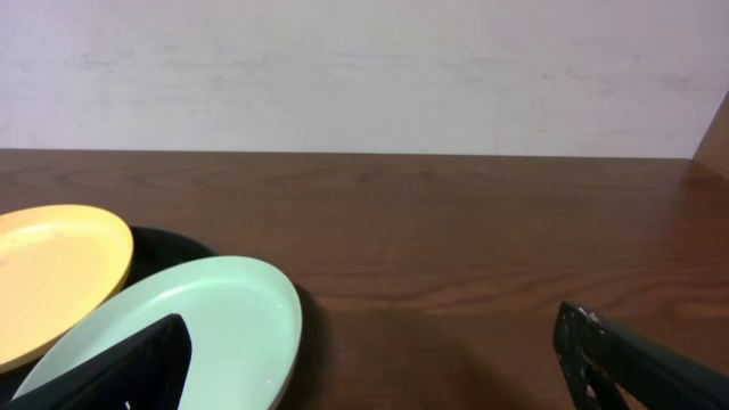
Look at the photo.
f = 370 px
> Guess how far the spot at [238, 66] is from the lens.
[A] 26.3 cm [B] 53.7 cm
B
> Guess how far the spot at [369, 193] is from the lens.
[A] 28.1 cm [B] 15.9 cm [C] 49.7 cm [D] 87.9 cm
C
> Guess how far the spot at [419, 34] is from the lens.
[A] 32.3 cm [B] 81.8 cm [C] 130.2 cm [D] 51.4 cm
D
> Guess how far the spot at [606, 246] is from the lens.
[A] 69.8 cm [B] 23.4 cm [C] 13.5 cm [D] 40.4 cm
D
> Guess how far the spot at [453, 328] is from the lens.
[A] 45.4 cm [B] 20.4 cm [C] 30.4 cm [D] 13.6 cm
C
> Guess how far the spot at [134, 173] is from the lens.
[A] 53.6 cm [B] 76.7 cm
A
